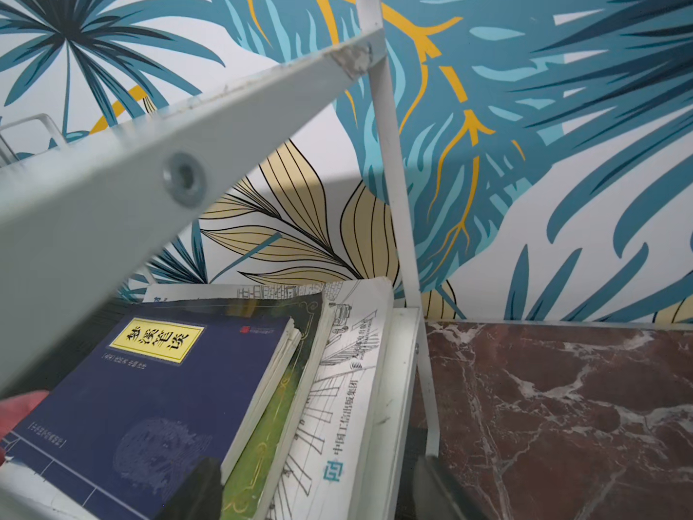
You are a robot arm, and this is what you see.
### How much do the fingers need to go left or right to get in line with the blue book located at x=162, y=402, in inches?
left 4.0

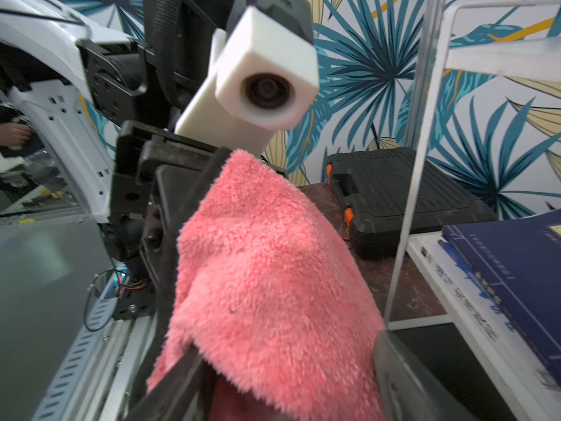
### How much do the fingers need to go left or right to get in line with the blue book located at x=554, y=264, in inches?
right 8.0

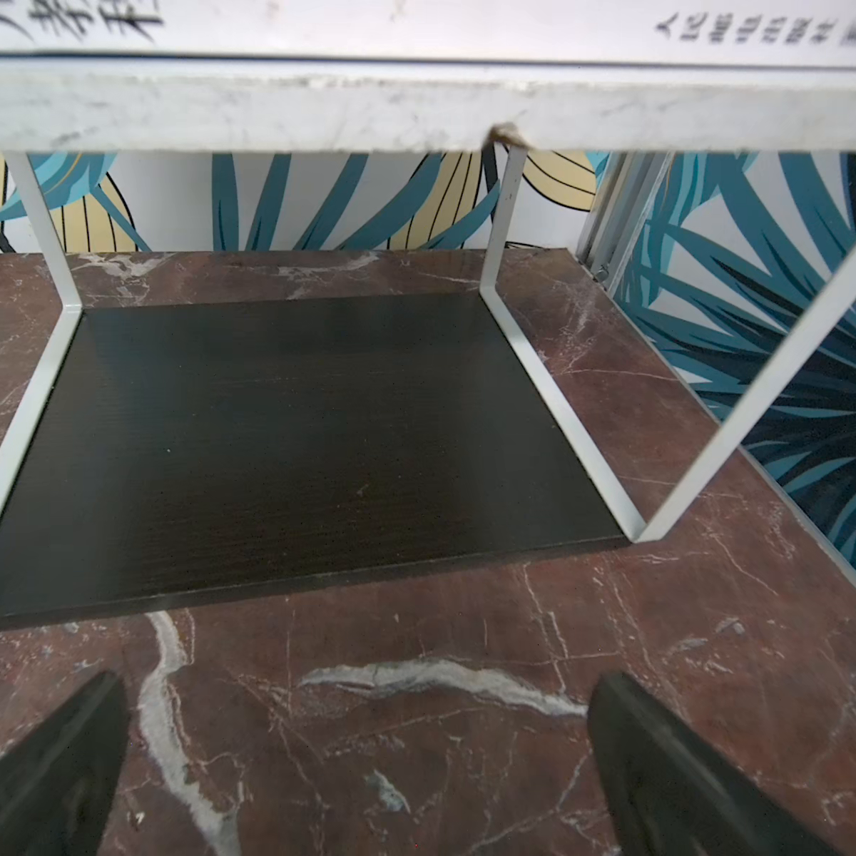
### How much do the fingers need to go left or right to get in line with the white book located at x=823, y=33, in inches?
right 3.9

